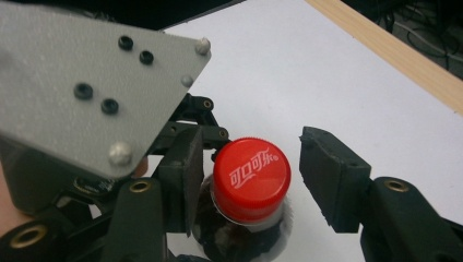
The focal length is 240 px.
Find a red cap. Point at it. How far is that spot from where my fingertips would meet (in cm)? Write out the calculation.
Where the fingertips would meet: at (249, 144), depth ≈ 11.2 cm
Red cap: at (251, 167), depth ≈ 7.7 cm
Forward = object depth − fingertip depth = 7.7 − 11.2 = -3.5 cm
Right of the fingertips ≈ -0.2 cm
Down from the fingertips ≈ 0.5 cm
Straight-line distance = √(forward² + right² + down²) = √((-3.5)² + (-0.2)² + 0.5²) = 3.5 cm
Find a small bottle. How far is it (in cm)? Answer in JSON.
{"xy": [244, 222], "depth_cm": 9.7}
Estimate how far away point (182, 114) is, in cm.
14.4
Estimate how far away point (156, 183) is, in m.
0.08
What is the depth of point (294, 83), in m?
0.37
